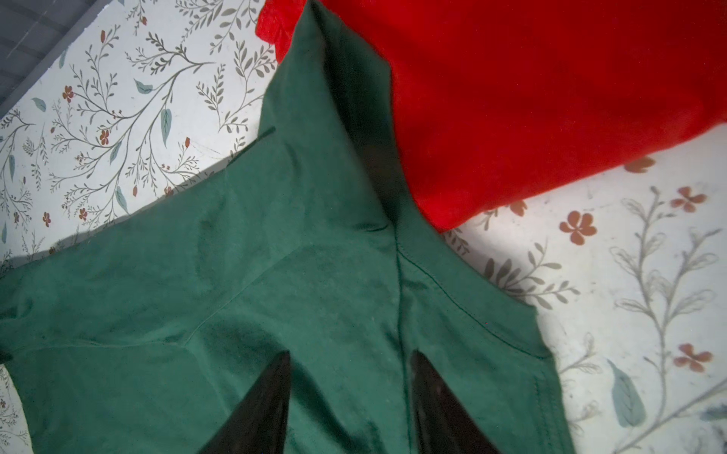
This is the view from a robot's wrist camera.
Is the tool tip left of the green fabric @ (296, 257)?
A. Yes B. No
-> B.
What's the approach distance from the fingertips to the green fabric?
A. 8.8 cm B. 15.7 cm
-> A.
